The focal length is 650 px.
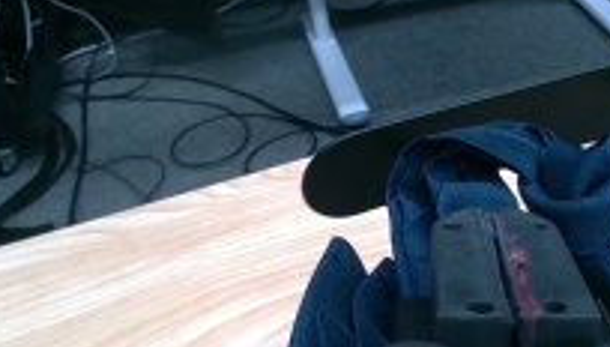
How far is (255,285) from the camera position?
373 millimetres

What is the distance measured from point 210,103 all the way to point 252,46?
0.813 feet

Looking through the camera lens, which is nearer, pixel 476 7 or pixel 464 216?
pixel 464 216

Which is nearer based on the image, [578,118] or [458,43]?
[578,118]

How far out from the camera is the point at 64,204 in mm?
1431

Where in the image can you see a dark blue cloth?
(494, 189)

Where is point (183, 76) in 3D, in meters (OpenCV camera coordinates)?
(-0.291, -0.238, 1.723)

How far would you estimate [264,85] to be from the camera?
1645mm

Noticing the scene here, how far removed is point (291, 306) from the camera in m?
0.358

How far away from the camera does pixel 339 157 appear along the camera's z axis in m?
0.139

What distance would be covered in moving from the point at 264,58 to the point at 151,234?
1356mm

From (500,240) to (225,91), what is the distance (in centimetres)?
158.5

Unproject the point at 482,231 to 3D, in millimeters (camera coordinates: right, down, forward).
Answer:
(29, 9, 102)

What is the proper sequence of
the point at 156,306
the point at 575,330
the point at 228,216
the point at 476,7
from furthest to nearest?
the point at 476,7 > the point at 228,216 > the point at 156,306 > the point at 575,330

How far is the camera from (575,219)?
0.397 ft

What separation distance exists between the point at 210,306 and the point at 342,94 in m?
1.177

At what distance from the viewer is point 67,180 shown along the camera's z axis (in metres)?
1.485

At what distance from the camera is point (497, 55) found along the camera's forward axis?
1.601 metres
